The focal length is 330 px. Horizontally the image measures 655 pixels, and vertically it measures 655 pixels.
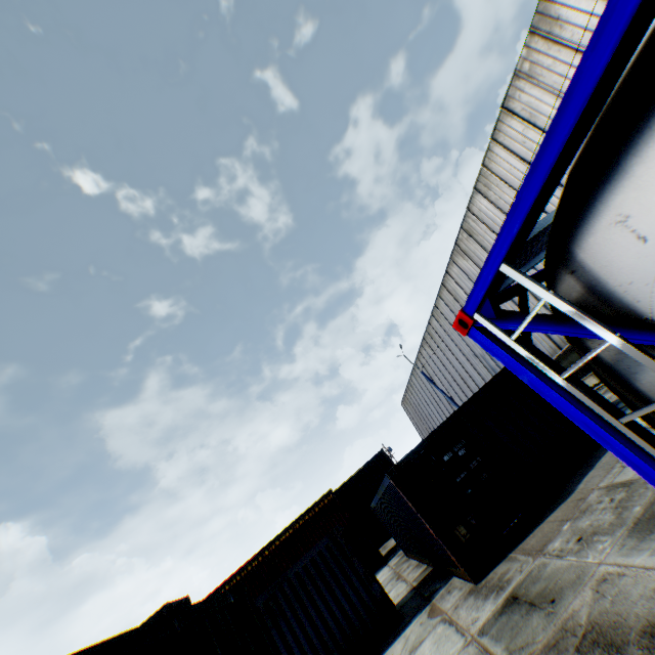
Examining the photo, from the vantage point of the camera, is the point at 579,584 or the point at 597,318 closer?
the point at 597,318

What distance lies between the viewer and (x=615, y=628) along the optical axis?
3623mm

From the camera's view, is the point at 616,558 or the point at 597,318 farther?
the point at 616,558

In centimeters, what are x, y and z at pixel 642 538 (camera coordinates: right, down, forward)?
(431, 289, 448)

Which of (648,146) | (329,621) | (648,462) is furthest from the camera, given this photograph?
(329,621)

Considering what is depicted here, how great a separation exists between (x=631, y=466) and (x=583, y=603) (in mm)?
4005

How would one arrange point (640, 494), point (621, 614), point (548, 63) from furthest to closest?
1. point (548, 63)
2. point (640, 494)
3. point (621, 614)

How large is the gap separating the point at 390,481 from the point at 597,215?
30.6 ft

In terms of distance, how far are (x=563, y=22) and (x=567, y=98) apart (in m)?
17.0

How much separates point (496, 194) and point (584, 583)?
18267 millimetres

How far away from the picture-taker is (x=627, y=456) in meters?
1.95

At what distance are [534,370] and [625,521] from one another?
202 inches

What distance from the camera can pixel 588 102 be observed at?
1.21m

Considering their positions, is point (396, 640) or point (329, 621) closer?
point (396, 640)

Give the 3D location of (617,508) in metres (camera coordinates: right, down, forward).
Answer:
(4.95, 3.08, 5.59)

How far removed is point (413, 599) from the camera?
10.4m

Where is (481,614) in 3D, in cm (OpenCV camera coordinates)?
(292, 544, 621)

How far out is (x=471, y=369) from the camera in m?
27.8

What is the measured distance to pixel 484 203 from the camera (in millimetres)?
19141

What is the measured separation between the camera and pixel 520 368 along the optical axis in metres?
2.27

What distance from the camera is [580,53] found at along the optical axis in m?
12.0

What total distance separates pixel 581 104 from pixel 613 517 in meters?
6.97

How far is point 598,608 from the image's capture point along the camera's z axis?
13.3 feet
